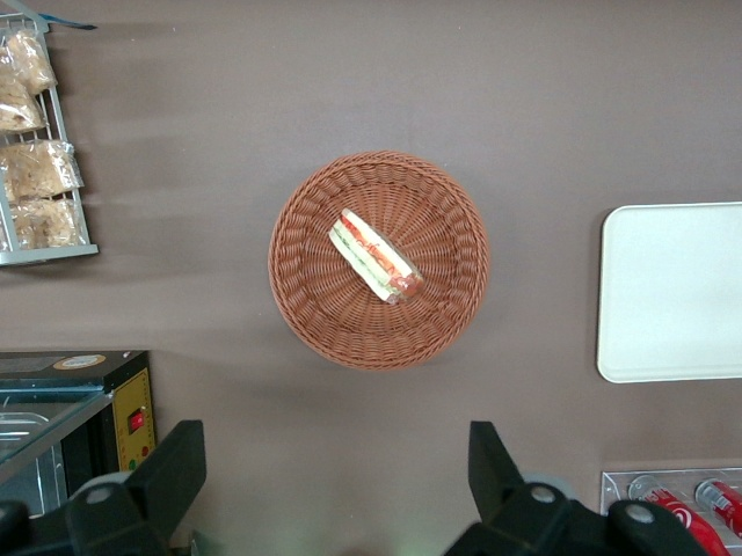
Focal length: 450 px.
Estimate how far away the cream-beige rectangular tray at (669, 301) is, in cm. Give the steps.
True span ≈ 25.1 cm
Opposite edges: (669, 205), (669, 379)
Span in pixels = 379 - 205 = 174 px
Distance = focal length * true span / span in pixels = 450 * 25.1 / 174 = 64.9 cm
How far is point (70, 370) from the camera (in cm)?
55.7
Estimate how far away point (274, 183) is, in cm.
60.5
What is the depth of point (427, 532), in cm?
68.6
